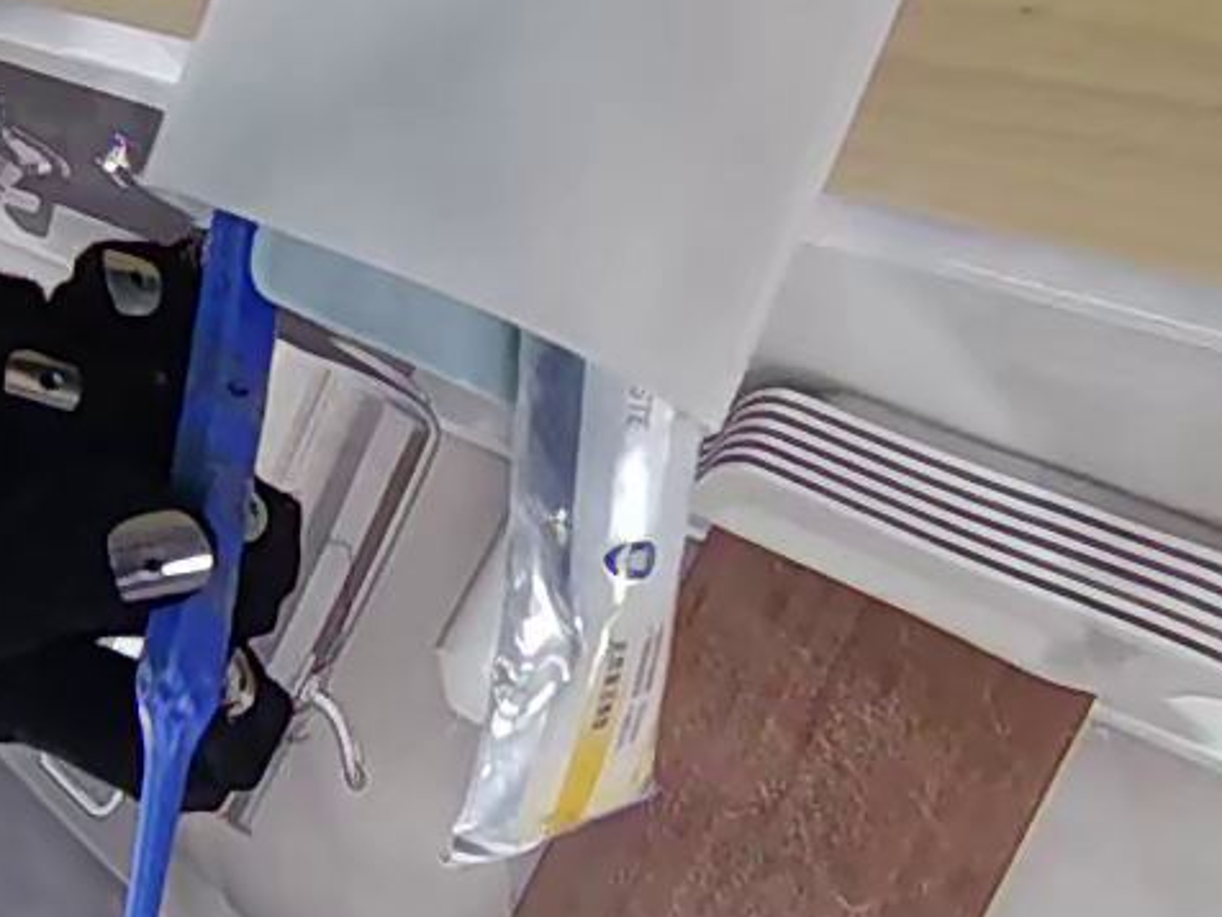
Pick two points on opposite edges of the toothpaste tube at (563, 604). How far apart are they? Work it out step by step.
Physical size: about 2.9 cm
Edges: (503, 597), (673, 619)
Size in pixels = sqrt((673 - 503)^2 + (619 - 597)^2) = 171 px
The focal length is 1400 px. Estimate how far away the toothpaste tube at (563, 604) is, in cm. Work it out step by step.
Depth = focal length * physical size / size in pixels = 1400 * 2.9 / 171 = 23.7 cm
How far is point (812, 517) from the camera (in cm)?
52.7
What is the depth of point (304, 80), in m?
0.20
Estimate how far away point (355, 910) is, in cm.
62.8
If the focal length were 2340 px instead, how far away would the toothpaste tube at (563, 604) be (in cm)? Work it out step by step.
Depth = focal length * physical size / size in pixels = 2340 * 2.9 / 171 = 39.7 cm
